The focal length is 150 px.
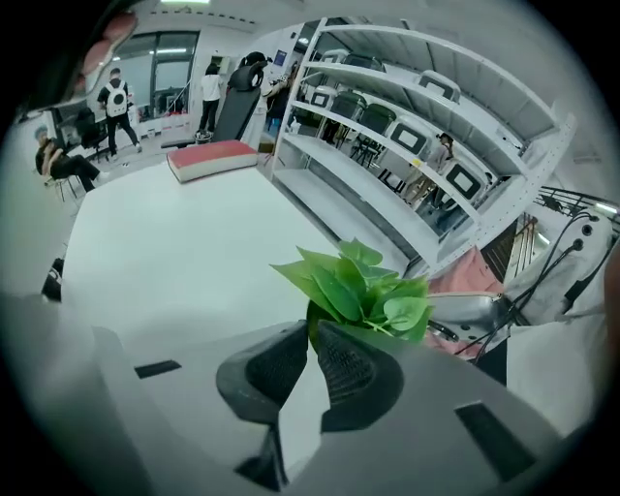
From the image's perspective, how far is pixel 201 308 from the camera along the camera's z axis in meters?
0.183

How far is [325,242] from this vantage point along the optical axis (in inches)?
14.18

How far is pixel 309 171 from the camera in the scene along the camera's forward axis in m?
2.054

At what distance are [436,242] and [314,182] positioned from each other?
1605 millimetres

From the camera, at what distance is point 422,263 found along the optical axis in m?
1.329

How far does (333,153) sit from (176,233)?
5.694ft

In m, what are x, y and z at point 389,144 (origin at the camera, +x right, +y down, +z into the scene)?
(0.519, -0.697, 0.785)

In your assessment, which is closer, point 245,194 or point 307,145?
point 245,194

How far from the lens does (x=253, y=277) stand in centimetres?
24.6

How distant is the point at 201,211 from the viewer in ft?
0.930

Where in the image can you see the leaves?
(360, 290)

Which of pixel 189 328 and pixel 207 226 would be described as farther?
pixel 207 226

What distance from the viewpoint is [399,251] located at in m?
1.584

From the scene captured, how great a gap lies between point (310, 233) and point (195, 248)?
25.4 cm

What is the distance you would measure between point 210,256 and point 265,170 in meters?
2.211

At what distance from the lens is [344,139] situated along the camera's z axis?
12.884 feet

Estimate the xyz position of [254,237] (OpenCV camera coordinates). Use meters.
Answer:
(-0.122, -0.024, 0.297)

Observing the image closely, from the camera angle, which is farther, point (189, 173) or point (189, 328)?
point (189, 173)
